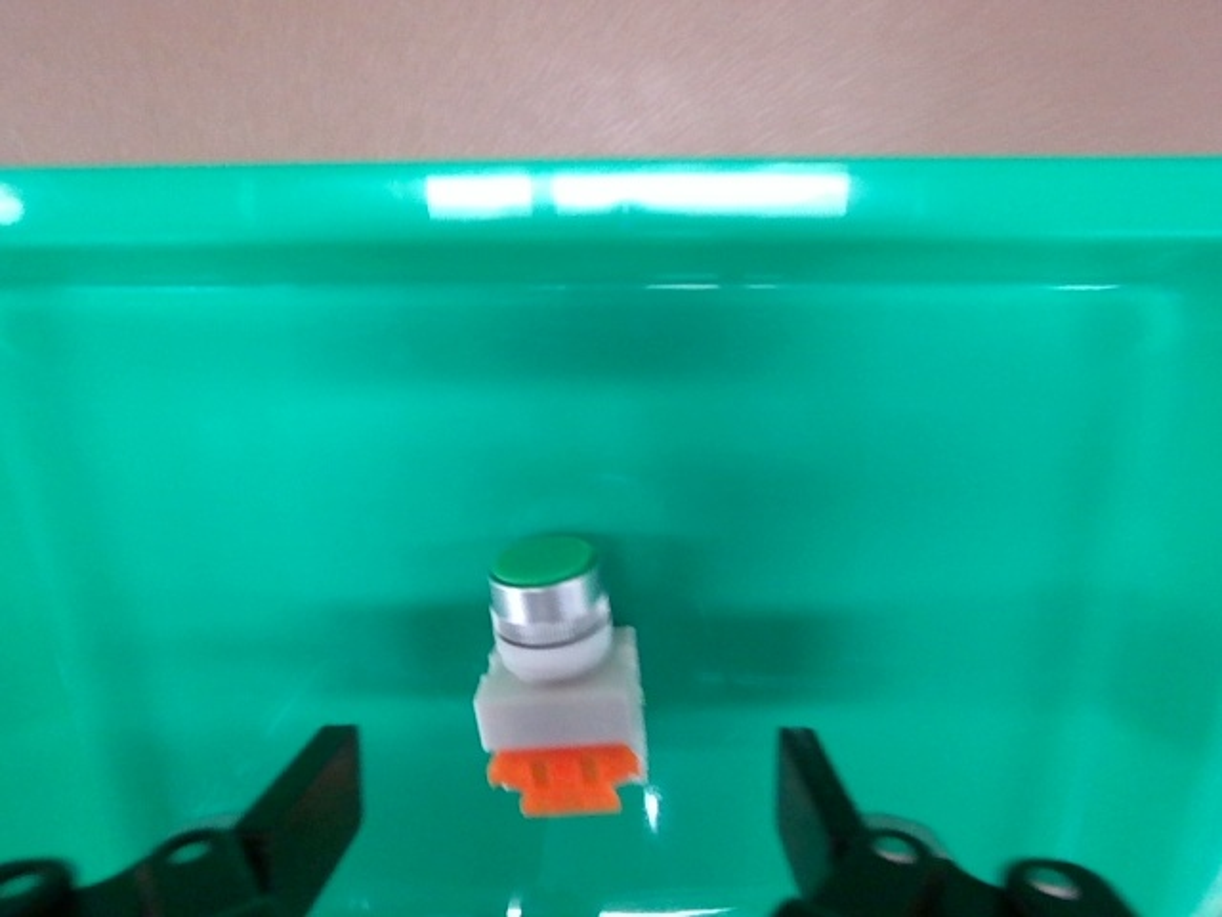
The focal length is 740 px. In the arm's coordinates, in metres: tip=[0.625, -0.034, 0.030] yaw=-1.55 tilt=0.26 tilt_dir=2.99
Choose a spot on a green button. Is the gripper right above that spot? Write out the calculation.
Green button: at (537, 562)
Going straight down, the gripper lands at: (572, 729)
Error right in the picture: about -0.009 m
Error up in the picture: about 0.035 m
Picture right, in the arm's axes = (cos(yaw), sin(yaw)) = (cos(-1.55), sin(-1.55)) = (0.021, -1.000)
Picture up, in the arm's axes = (-sin(yaw), cos(yaw)) = (1.000, 0.021)
Move = error right * picture right + error up * picture up = -0.009 * (0.021, -1.000) + 0.035 * (1.000, 0.021) = (0.035, 0.010) m
Goal = tip + move = (0.625, -0.034) + (0.035, 0.010) = (0.660, -0.024) m
Distance to move = sqrt(0.035^2 + 0.010^2) = 0.036 m
Lined up (within 0.02 m)? 0.036 >= 0.02, so no
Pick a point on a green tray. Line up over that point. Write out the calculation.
Green tray: at (875, 421)
Going straight down, the gripper lands at: (572, 729)
Error right in the picture: about 0.070 m
Error up in the picture: about 0.065 m
Picture right, in the arm's axes = (cos(yaw), sin(yaw)) = (cos(-1.55), sin(-1.55)) = (0.021, -1.000)
Picture up, in the arm's axes = (-sin(yaw), cos(yaw)) = (1.000, 0.021)
Move = error right * picture right + error up * picture up = 0.070 * (0.021, -1.000) + 0.065 * (1.000, 0.021) = (0.066, -0.069) m
Goal = tip + move = (0.625, -0.034) + (0.066, -0.069) = (0.691, -0.103) m
Distance to move = sqrt(0.066^2 + (-0.069)^2) = 0.095 m
Lined up to begin with (within 0.02 m)? 0.095 >= 0.02, so no
